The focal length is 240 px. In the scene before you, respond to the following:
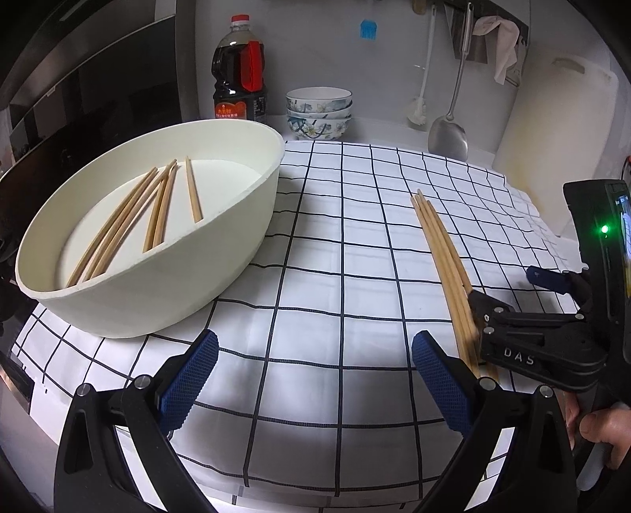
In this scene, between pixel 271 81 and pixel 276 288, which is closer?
pixel 276 288

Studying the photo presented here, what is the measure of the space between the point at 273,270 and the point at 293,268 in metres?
0.016

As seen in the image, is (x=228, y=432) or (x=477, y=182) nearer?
(x=228, y=432)

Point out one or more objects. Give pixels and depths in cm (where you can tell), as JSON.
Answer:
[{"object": "white cutting board", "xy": [552, 126]}, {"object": "hanging metal spatula", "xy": [448, 134], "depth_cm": 36.2}, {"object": "cream oval basin", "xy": [221, 253], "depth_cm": 13.2}, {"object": "cloth", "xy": [316, 253], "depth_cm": 21.1}, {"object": "soy sauce bottle", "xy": [239, 71], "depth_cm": 29.3}]

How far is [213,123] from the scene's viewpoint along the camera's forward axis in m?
0.255

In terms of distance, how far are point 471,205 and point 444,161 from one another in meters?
0.113

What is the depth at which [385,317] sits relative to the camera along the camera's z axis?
17.1 centimetres

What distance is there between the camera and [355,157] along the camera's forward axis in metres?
0.347

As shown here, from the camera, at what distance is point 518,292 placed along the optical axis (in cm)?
19.4

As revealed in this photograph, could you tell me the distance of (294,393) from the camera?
12.8 cm

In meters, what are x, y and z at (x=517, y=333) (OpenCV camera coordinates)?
(0.118, 0.040, 0.100)

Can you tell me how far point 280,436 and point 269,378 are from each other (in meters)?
0.037

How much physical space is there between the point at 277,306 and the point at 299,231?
0.085 metres

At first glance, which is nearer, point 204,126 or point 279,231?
point 279,231

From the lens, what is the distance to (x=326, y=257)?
0.209m

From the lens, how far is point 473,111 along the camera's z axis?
38.9cm

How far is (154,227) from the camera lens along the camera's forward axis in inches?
7.22

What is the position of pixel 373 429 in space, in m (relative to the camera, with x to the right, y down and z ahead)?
(0.033, 0.095, 0.113)
